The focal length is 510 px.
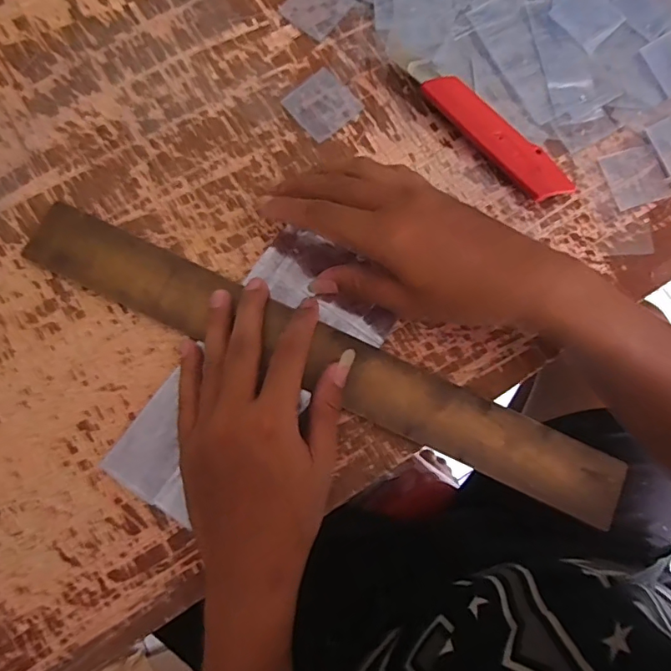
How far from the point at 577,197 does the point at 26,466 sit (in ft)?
1.424

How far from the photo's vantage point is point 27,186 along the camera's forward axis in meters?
0.365

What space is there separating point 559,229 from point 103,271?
33.1 cm

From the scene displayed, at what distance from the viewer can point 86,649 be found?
310 mm

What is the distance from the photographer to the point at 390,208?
0.303 metres

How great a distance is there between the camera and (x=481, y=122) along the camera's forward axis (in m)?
0.373

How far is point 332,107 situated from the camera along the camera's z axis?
39.1 centimetres

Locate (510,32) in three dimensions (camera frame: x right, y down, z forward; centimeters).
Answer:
(13.8, -23.8, 39.9)

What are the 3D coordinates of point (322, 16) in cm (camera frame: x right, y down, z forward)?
(-1.0, -25.6, 40.5)

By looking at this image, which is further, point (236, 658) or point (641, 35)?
point (641, 35)

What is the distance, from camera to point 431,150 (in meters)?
0.387

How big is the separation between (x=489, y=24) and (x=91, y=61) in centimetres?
31.1

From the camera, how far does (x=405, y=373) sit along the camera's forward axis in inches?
13.84

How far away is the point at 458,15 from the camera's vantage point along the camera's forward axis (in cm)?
40.1

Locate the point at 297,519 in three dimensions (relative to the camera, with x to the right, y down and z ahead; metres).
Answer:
(-0.022, 0.106, 0.290)

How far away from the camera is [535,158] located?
37.2 centimetres

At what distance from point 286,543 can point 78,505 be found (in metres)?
0.146

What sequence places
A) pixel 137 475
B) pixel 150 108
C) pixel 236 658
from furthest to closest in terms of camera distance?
1. pixel 150 108
2. pixel 137 475
3. pixel 236 658

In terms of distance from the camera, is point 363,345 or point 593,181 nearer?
point 363,345

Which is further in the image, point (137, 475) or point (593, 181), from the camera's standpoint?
point (593, 181)

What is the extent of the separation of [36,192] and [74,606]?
0.925 ft

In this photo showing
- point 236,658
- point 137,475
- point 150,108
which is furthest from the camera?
point 150,108

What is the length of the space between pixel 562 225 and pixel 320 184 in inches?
7.45
